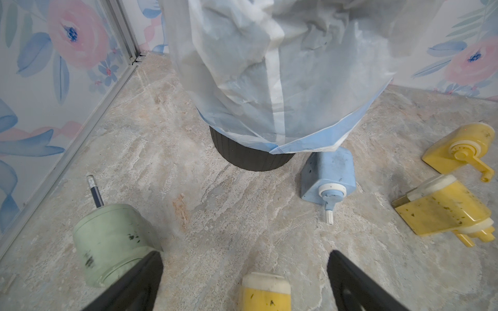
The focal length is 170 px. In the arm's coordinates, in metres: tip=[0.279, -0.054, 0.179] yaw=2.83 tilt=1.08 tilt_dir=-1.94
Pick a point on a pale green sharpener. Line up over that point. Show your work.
Pale green sharpener: pixel (115, 237)
Spot straight below the gripper: (232, 275)
Gap right in the image ~ -0.118 m
Gap up in the image ~ 0.025 m
Image right, in the arm's axes = (cos(yaw), sin(yaw)) = (cos(2.83), sin(2.83)) = (-0.952, 0.307)
Image up, in the arm's axes = (-sin(yaw), cos(yaw)) = (-0.307, -0.952)
Move = gap right * image right + gap up * image up = -0.118 * (-0.952, 0.307) + 0.025 * (-0.307, -0.952) = (0.105, -0.060) m
New position = tip + move = (0.279, -0.054) + (0.105, -0.060) = (0.384, -0.114) m
Distance to move = sqrt(0.105**2 + (-0.060)**2) = 0.121 m
Lined up to begin with (within 0.02 m)? 0.121 >= 0.02, so no
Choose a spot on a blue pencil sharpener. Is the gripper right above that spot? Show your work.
Blue pencil sharpener: pixel (327, 173)
Spot straight below the gripper: (232, 275)
Gap right in the image ~ 0.124 m
Gap up in the image ~ 0.108 m
Image right, in the arm's axes = (cos(yaw), sin(yaw)) = (cos(2.83), sin(2.83)) = (-0.952, 0.307)
Image up, in the arm's axes = (-sin(yaw), cos(yaw)) = (-0.307, -0.952)
Move = gap right * image right + gap up * image up = 0.124 * (-0.952, 0.307) + 0.108 * (-0.307, -0.952) = (-0.151, -0.065) m
New position = tip + move = (0.279, -0.054) + (-0.151, -0.065) = (0.128, -0.119) m
Distance to move = sqrt((-0.151)**2 + (-0.065)**2) = 0.164 m
Lined up (within 0.02 m)? 0.164 >= 0.02, so no
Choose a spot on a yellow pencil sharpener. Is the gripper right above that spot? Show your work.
Yellow pencil sharpener: pixel (450, 151)
Spot straight below the gripper: (232, 275)
Gap right in the image ~ 0.389 m
Gap up in the image ~ 0.177 m
Image right, in the arm's axes = (cos(yaw), sin(yaw)) = (cos(2.83), sin(2.83)) = (-0.952, 0.307)
Image up, in the arm's axes = (-sin(yaw), cos(yaw)) = (-0.307, -0.952)
Move = gap right * image right + gap up * image up = 0.389 * (-0.952, 0.307) + 0.177 * (-0.307, -0.952) = (-0.425, -0.049) m
New position = tip + move = (0.279, -0.054) + (-0.425, -0.049) = (-0.146, -0.103) m
Distance to move = sqrt((-0.425)**2 + (-0.049)**2) = 0.428 m
Lined up (within 0.02 m)? 0.428 >= 0.02, so no
